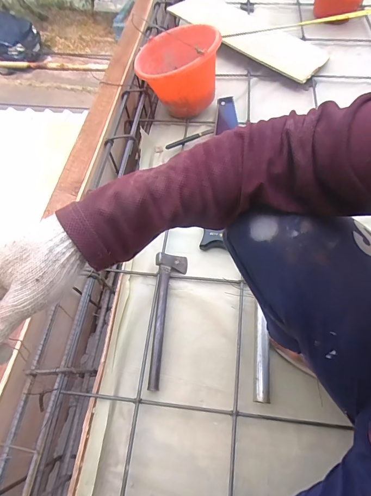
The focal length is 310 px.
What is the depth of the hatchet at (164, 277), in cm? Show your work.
Opposite edges: (166, 253), (158, 390)
Actual span: about 28.1 cm
Span in pixels = sqrt((166 - 158)^2 + (390 - 253)^2) = 137 px
Distance from the camera = focal length * actual span / span in pixels = 310 * 28.1 / 137 = 63.6 cm
